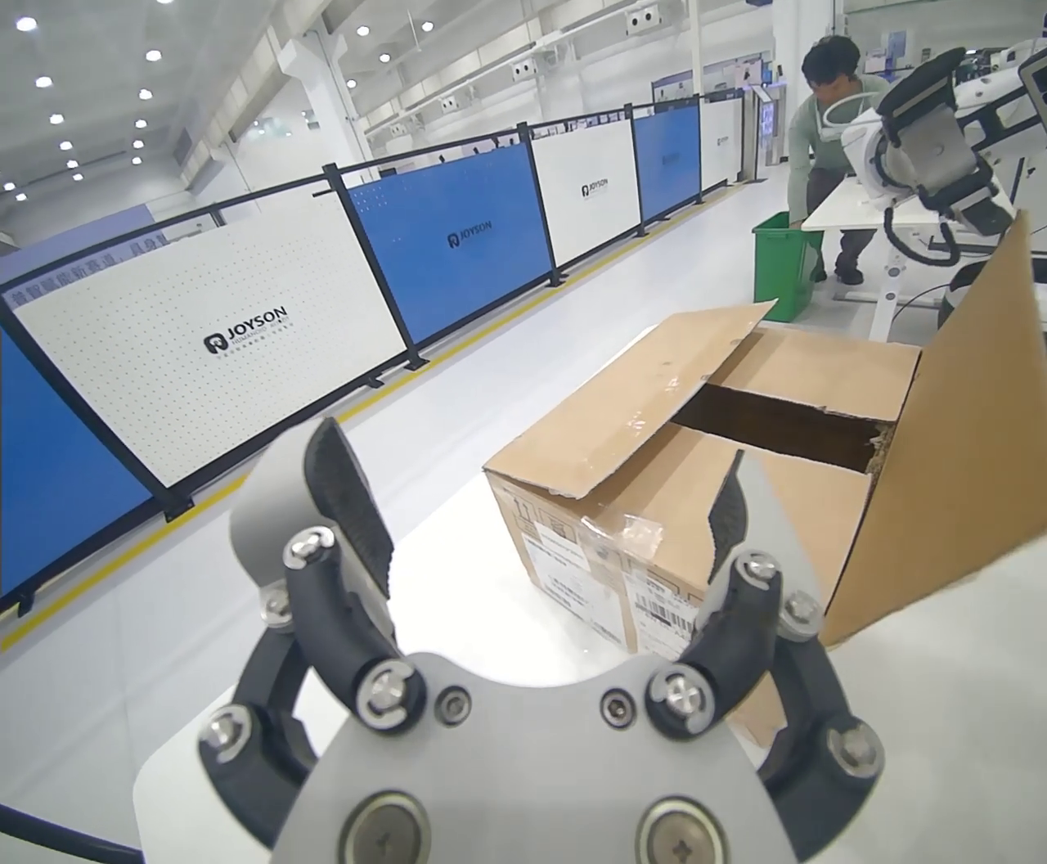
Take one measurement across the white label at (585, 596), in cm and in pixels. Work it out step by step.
Actual span ≈ 9.7 cm
Edge pixels: (528, 554), (623, 625)
Span in the image = √((623 − 528)² + (625 − 554)²) = 119 px
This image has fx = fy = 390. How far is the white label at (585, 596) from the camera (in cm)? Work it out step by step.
Distance from the camera = focal length × actual span / span in the image = 390 × 9.7 / 119 = 31.8 cm
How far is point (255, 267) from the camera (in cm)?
187.4
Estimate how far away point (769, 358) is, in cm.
34.8
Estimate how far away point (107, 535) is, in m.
1.714
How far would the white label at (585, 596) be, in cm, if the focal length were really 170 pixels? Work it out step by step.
Distance from the camera = focal length × actual span / span in the image = 170 × 9.7 / 119 = 13.9 cm
